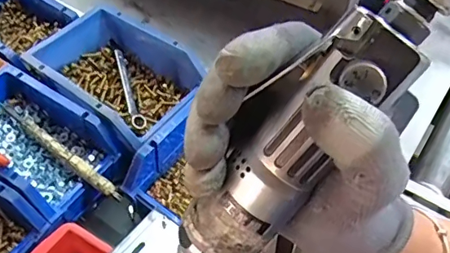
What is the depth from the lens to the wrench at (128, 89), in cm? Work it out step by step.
Opposite edges: (114, 50), (141, 129)
True span parallel to the image plane ≈ 9.4 cm
Span in pixels = √((141 − 114)² + (129 − 50)²) = 83 px
Focal length ≈ 480 px
Distance = focal length × true span ÷ span in pixels = 480 × 9.4 ÷ 83 = 54.4 cm
